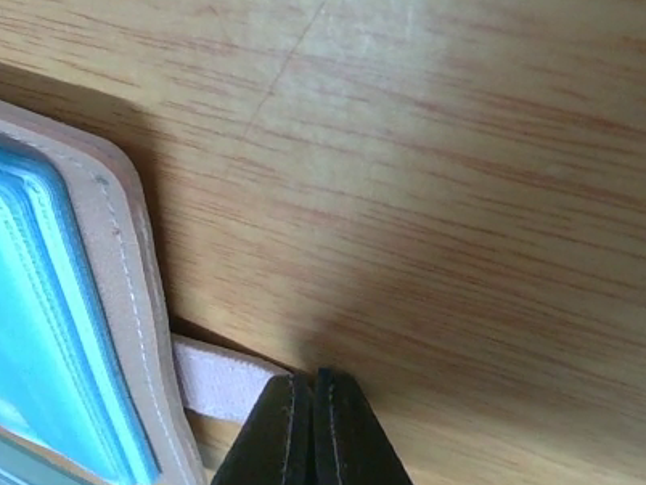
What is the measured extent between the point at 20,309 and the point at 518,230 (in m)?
0.082

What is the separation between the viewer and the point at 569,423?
0.262 ft

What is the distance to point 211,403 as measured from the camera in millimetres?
121

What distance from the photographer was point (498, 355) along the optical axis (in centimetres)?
7.6

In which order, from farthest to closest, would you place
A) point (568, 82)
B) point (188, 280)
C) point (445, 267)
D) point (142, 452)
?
point (142, 452)
point (188, 280)
point (445, 267)
point (568, 82)

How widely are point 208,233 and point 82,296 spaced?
0.084 feet

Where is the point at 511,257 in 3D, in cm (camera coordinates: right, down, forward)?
(1.9, 0.1, 6.4)

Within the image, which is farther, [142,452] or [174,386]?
[142,452]

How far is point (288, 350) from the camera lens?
0.097 meters

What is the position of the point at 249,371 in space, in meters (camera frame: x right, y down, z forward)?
(-0.012, 0.020, 0.103)

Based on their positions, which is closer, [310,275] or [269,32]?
[269,32]

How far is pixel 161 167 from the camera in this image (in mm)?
78

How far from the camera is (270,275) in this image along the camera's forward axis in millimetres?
85

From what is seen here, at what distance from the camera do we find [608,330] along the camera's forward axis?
0.066 m

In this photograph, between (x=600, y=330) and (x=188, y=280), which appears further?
(x=188, y=280)

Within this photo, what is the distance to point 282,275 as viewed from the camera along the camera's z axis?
84mm

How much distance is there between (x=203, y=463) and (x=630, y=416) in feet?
0.341

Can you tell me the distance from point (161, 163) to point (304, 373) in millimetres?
41

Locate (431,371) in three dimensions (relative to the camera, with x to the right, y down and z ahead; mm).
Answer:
(14, 17, 85)

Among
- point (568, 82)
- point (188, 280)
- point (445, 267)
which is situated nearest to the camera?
point (568, 82)

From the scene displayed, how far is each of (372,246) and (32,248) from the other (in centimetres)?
4.8

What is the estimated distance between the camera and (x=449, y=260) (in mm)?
69

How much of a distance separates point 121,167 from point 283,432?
0.123 ft
